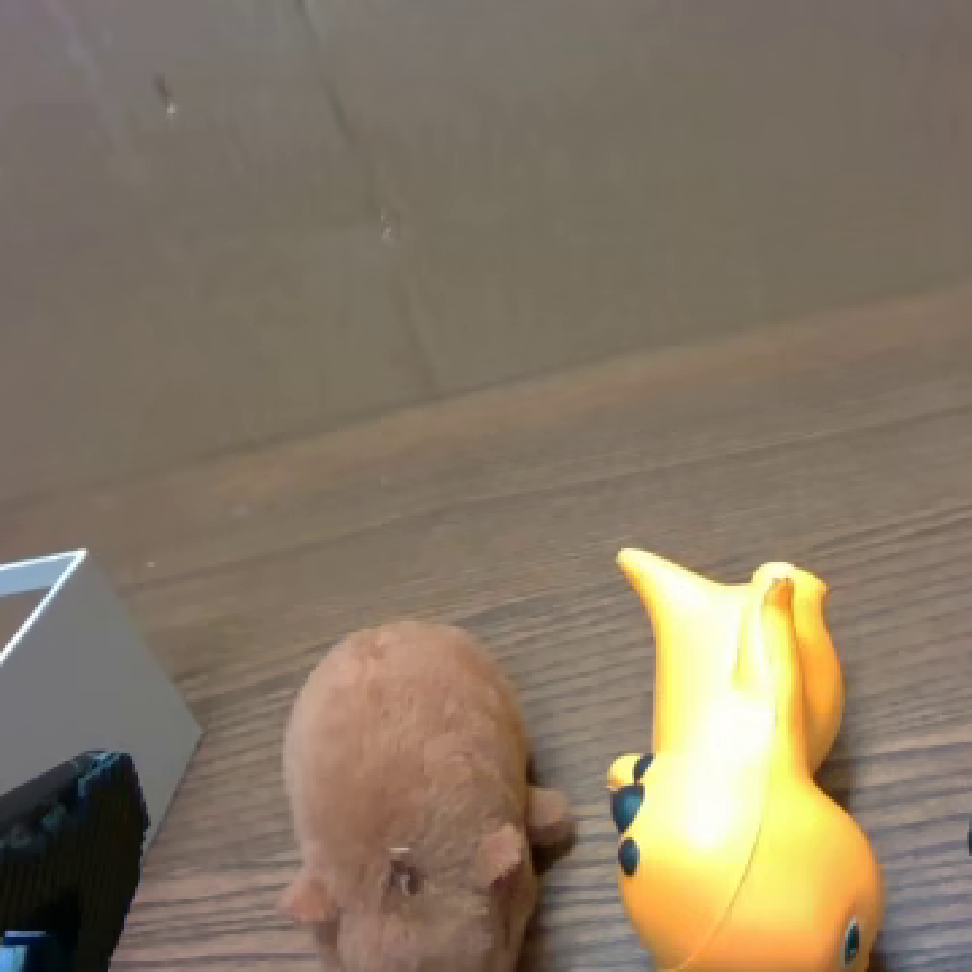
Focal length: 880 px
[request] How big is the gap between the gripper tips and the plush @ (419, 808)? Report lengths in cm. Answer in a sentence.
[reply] The plush @ (419, 808) is located 15.0 centimeters from the end effector's fingertips.
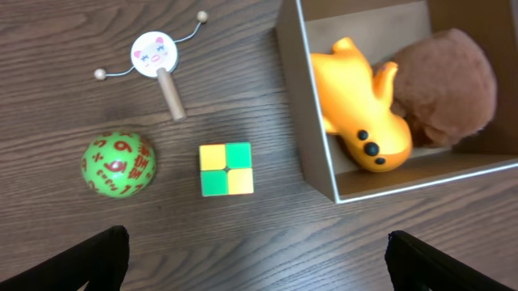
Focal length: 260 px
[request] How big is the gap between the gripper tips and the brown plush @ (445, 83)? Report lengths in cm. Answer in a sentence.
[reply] The brown plush @ (445, 83) is located 23.1 centimeters from the end effector's fingertips.
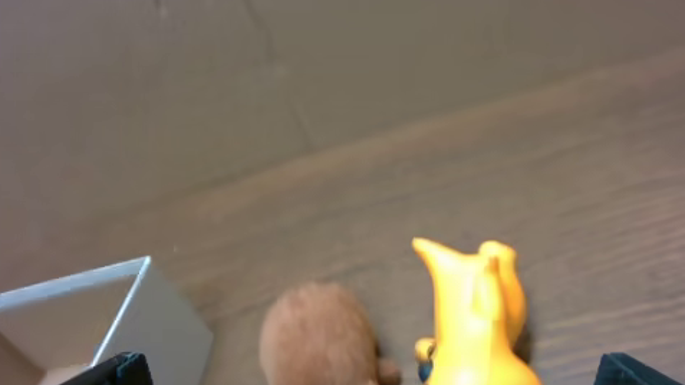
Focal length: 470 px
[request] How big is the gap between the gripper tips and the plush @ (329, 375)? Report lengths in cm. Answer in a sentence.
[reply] The plush @ (329, 375) is located 17.9 centimeters from the end effector's fingertips.
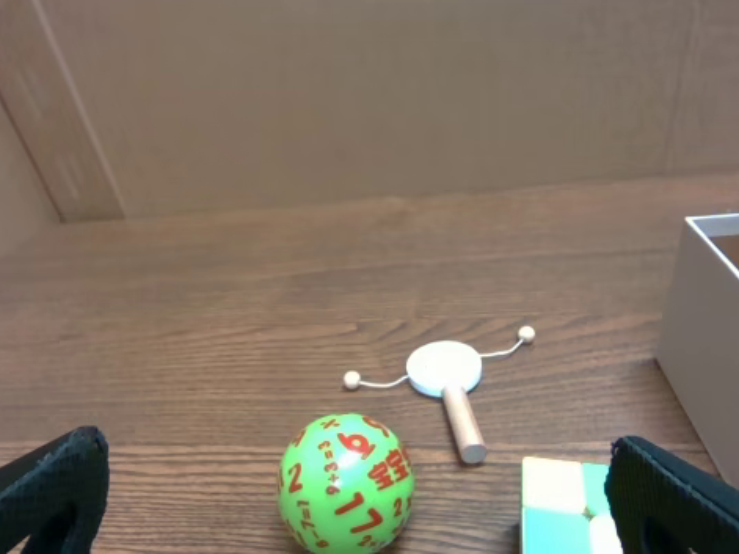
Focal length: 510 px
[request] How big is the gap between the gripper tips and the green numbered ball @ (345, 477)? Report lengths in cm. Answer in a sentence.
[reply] The green numbered ball @ (345, 477) is located 13.3 centimeters from the end effector's fingertips.
